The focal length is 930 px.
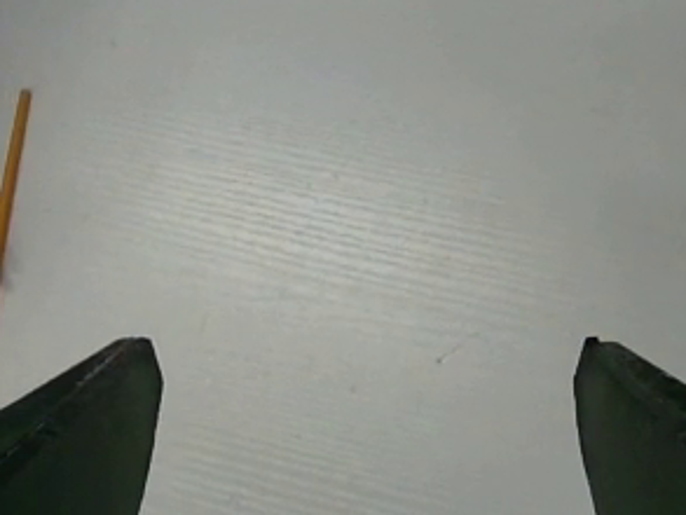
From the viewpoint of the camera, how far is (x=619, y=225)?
1.169 feet

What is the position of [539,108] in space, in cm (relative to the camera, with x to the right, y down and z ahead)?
(8.1, -6.2, 37.8)

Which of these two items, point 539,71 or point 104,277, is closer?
point 539,71

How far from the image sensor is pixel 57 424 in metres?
0.11

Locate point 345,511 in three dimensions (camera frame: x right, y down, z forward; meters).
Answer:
(0.001, 0.096, 0.354)

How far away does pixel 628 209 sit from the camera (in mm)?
357

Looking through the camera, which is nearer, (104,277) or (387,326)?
(387,326)

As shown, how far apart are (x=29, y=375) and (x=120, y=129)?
0.386 ft

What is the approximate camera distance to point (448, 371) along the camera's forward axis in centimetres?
35.9

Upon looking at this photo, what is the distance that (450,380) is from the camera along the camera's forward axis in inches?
14.07

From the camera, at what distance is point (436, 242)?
374 millimetres

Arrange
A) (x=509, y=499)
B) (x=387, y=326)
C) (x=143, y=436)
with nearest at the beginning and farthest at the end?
(x=143, y=436), (x=509, y=499), (x=387, y=326)

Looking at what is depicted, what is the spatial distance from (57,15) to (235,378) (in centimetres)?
21.0

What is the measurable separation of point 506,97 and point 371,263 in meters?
0.09

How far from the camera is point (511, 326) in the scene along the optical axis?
0.36 metres

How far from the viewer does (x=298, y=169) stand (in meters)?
0.40

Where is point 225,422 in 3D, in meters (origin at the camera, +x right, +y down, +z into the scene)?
(-0.047, 0.066, 0.376)

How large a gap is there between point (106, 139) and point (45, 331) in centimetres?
9.2

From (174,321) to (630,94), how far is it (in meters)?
0.21

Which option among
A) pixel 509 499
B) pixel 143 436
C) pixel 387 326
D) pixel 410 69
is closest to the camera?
pixel 143 436

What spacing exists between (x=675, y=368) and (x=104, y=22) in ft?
1.00

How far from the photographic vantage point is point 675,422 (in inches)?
4.02

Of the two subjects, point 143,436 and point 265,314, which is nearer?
point 143,436
